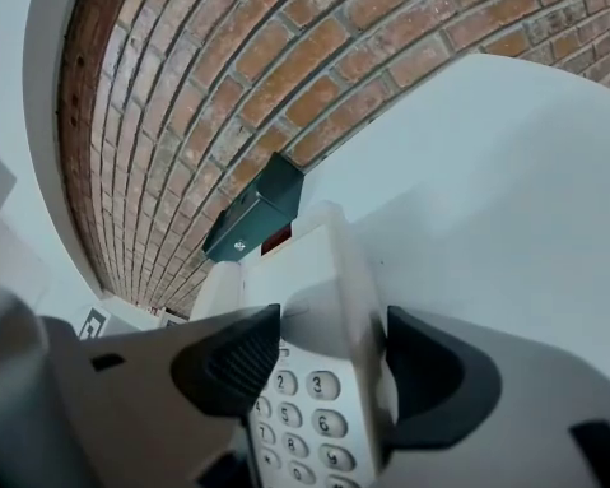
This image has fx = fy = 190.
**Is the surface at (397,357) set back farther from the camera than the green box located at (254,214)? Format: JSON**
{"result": false}

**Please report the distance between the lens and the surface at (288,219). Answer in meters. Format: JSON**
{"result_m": 0.309}

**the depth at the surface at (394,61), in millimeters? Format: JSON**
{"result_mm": 203}

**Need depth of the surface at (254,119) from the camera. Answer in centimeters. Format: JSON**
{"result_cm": 31.2}

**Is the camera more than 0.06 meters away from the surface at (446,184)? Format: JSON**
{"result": true}

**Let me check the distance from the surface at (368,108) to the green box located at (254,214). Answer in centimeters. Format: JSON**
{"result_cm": 26.9}

